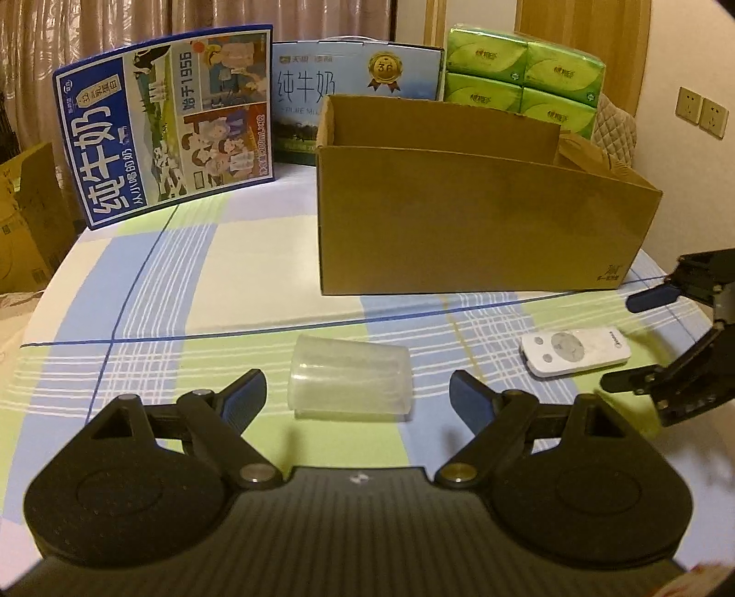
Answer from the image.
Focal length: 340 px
How far away from the viewer does the point at (152,205) sit?
a) 38.1 centimetres
b) 20.5 centimetres
a
Using depth, how far is the point at (534,143) from the point at (217,76)?
a) 23.3 centimetres
b) 41.8 centimetres
b
Taking depth into account, what's the distance between the point at (414,385) and the point at (352,200)?
a) 13.1 centimetres
b) 6.2 centimetres
a
Which sits in front relative to the camera, the point at (534,143) or the point at (414,385)?
a) the point at (534,143)
b) the point at (414,385)
b
Estimate the camera's range to the point at (352,200).
a) 22.5 centimetres
b) 49.5 centimetres
c) 10.3 centimetres
d) 108.6 centimetres
a
